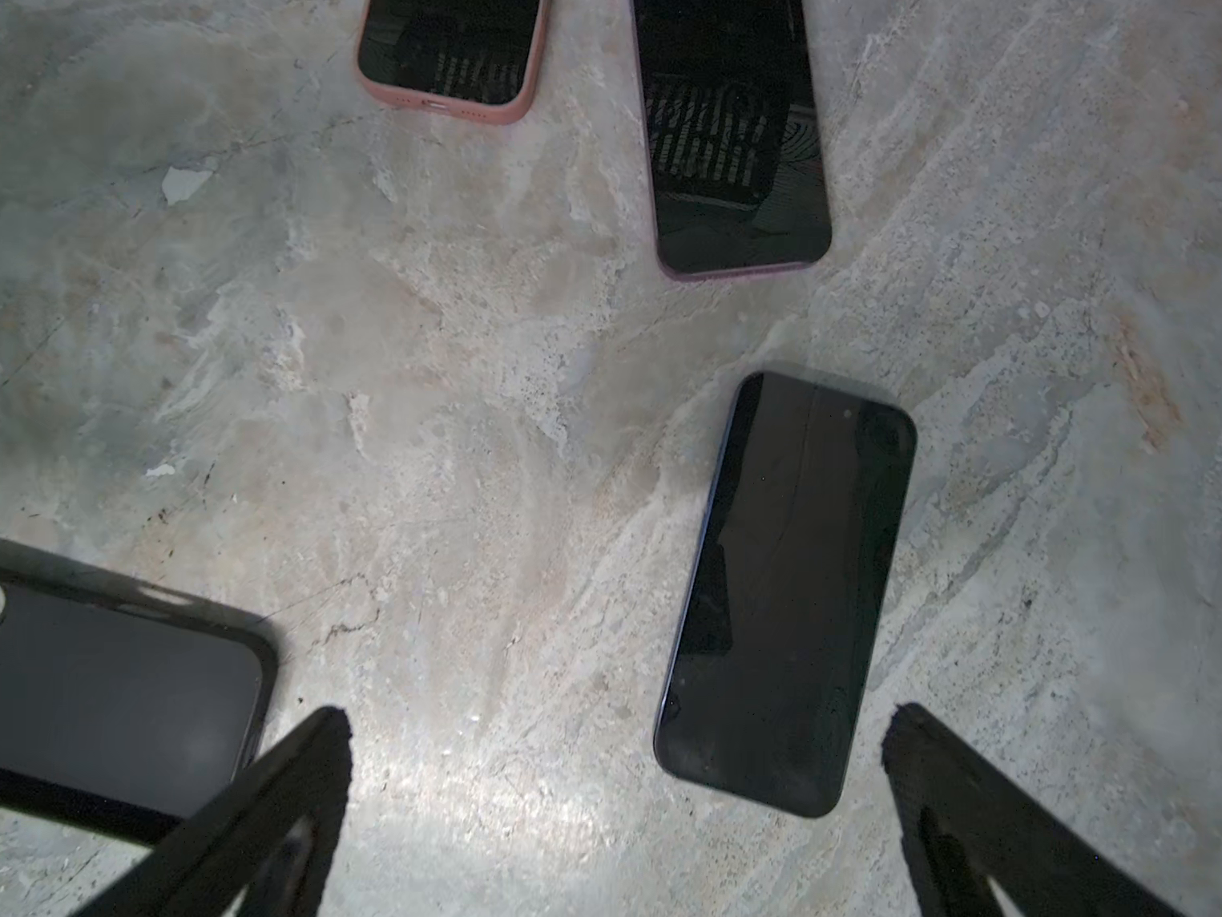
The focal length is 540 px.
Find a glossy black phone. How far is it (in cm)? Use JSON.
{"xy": [732, 130], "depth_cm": 22.2}
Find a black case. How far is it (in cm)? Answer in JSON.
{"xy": [86, 711], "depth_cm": 20.5}
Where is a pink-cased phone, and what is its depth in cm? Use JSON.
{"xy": [503, 113], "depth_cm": 22.2}
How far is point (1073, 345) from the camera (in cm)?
22.1
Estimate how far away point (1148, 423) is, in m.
0.22
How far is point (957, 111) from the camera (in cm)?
23.1
